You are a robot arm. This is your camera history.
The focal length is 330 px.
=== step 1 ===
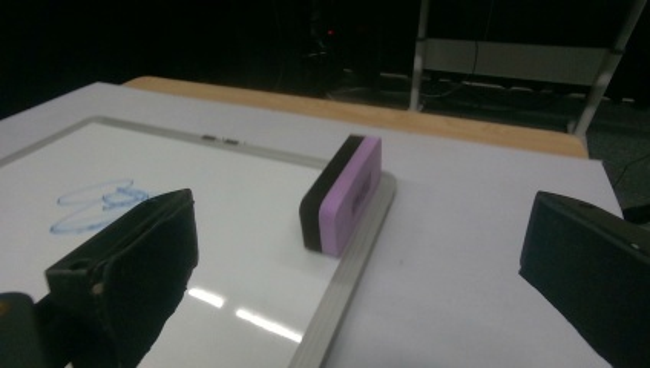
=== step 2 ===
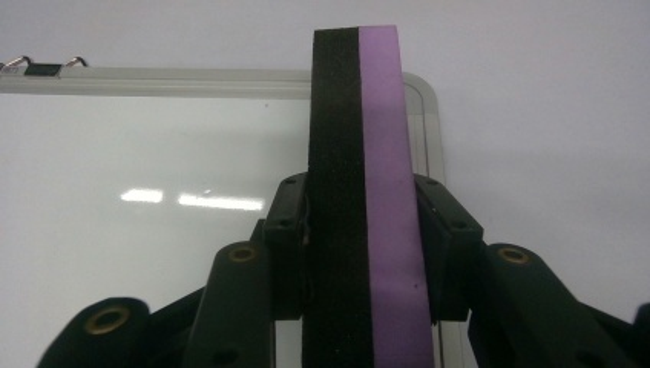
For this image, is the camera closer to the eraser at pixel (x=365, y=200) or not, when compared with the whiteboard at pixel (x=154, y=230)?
yes
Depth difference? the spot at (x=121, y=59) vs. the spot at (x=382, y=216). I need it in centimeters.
~10.3 cm
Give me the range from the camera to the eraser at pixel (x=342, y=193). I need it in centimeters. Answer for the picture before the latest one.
~23.9 cm
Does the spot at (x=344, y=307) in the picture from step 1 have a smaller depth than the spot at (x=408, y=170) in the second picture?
no
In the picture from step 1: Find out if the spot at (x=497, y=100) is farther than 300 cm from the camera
no
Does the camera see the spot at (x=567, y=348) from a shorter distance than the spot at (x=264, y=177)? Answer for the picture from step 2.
yes
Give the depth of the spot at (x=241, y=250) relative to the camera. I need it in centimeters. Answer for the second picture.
~7.3 cm
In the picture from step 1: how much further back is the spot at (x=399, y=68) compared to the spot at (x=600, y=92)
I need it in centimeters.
~47.8 cm
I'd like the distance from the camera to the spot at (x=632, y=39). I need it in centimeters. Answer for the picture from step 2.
~18.4 cm
